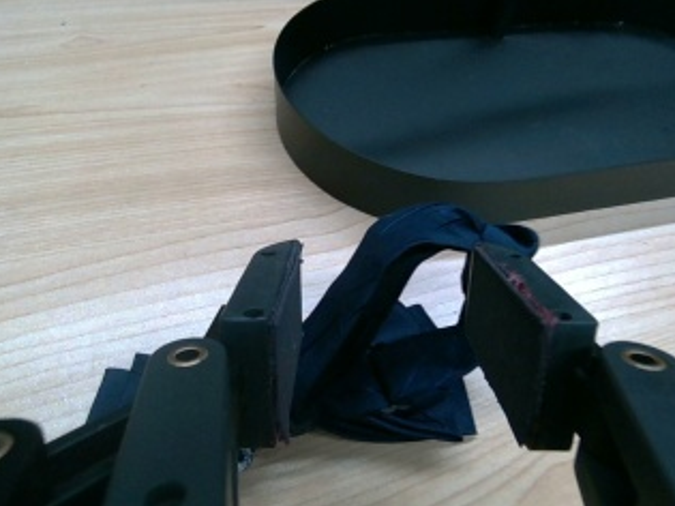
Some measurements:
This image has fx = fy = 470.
Measured from the camera, the black oval metal tray seen at (530, 189) sits behind point (97, 438) by 121 mm.
From the lens, point (20, 134) is about 213 mm away.
Along the camera's viewing axis, point (521, 292) is 80 mm out.
From where the picture was taken, point (16, 279) is about 170 mm away.
In the depth comparison of point (316, 451) and point (82, 305), the closer one is point (316, 451).
The distance from the camera to point (613, 144) is 239 mm.
